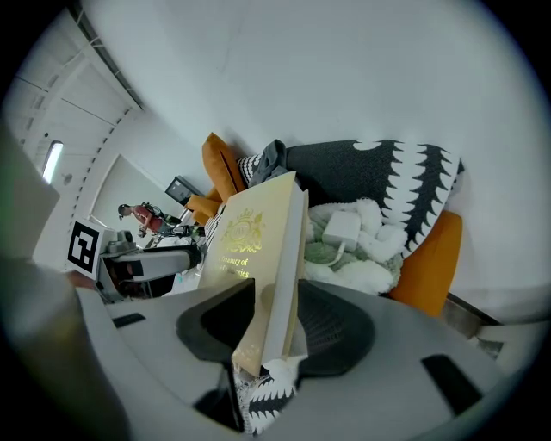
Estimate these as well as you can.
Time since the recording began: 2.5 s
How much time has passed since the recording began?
2.5 seconds

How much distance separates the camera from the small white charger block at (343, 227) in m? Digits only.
0.178

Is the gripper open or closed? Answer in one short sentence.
The gripper is partly open, with its jaws on either side of a book.

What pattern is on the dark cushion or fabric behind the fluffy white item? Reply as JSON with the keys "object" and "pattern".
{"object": "dark cushion or fabric", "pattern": "white jagged, leaf-like shapes on a dark background"}

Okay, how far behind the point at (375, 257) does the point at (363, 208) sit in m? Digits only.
0.031

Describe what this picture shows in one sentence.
A wrist-camera view shows a gripper at a cream book with gold lettering, in front of an orange chair or sofa holding a patterned cushion and a fluffy white item, with a person in the background.

